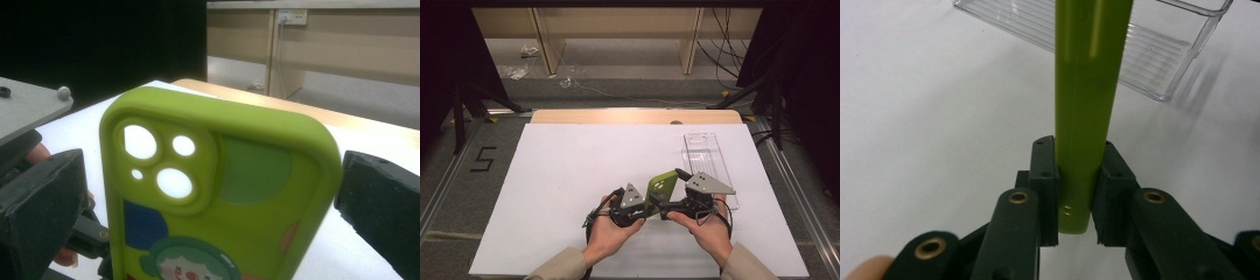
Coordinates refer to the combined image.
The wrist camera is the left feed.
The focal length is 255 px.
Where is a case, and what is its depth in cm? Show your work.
Location: (219, 193)
Endpoints: (105, 183), (340, 183)
Size in pixels = 340 − 105 = 235 px
True size ≈ 7.8 cm
Depth = focal length × true size / size in pixels = 255 × 7.8 / 235 = 8.5 cm
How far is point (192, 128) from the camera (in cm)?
7.6
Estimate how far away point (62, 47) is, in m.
1.084
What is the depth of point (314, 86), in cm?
210.2
